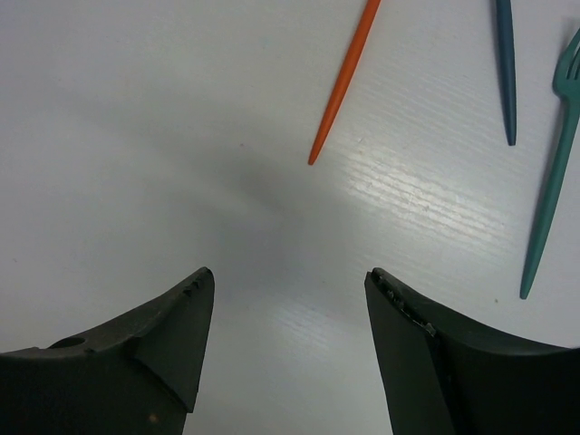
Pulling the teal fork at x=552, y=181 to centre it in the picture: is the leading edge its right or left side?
left
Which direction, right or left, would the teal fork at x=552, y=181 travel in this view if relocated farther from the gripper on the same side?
right
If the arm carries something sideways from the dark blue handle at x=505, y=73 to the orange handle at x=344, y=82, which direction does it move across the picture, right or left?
left
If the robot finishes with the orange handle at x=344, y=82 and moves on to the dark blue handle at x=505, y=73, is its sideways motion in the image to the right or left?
right
